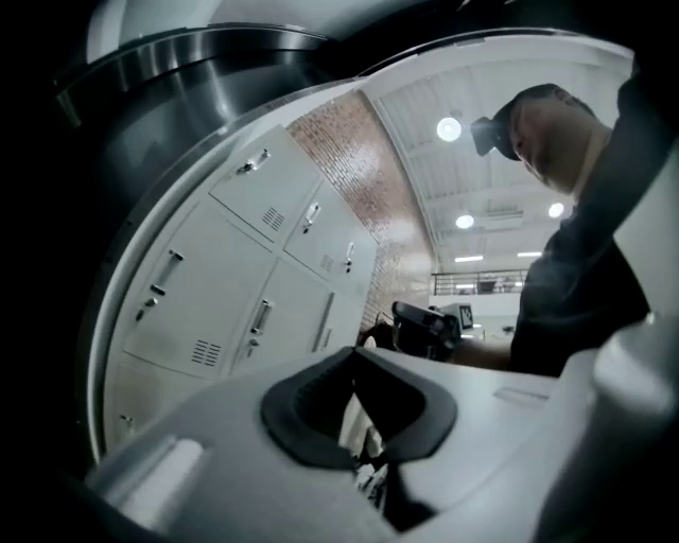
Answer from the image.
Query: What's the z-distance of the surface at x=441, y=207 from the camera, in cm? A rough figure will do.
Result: Close to 459 centimetres.
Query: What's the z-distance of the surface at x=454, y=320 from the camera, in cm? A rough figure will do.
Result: Close to 27 centimetres.
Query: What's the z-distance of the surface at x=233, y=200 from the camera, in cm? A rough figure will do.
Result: Close to 39 centimetres.
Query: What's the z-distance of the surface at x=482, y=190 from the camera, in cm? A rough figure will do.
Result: Close to 355 centimetres.
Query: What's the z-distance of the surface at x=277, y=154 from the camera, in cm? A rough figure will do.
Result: Close to 50 centimetres.
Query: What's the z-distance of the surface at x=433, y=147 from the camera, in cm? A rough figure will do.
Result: Close to 311 centimetres.
